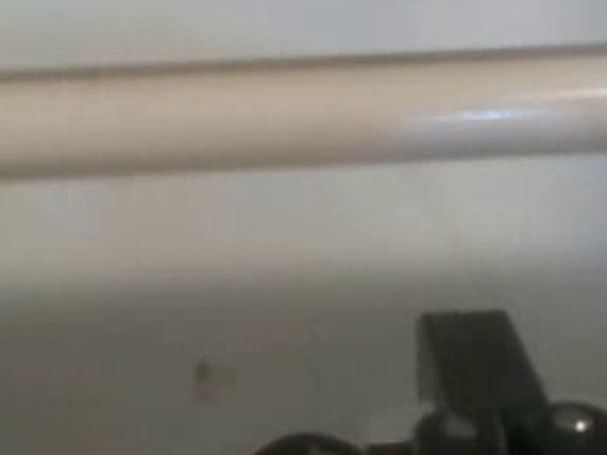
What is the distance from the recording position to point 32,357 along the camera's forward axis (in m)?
0.32

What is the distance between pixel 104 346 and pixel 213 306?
0.03 m

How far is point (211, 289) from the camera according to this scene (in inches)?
13.17

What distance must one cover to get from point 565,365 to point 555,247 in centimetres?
3.3

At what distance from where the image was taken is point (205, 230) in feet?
1.12

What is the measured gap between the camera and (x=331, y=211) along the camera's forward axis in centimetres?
34.5

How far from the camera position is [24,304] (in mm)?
329

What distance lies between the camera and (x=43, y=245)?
336mm

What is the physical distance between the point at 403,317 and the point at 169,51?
3.99 inches

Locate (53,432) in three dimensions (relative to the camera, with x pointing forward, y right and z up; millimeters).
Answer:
(316, -62, -51)

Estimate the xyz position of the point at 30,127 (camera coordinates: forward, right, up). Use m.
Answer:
(0.201, -0.044, 0.016)

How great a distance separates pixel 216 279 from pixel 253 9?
0.277 ft

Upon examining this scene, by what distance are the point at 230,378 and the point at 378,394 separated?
0.04 meters

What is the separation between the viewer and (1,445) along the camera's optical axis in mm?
314

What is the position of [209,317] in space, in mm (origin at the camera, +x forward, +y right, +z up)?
(331, -24, -23)

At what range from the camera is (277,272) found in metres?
0.34

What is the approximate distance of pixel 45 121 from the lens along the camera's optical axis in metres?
0.20
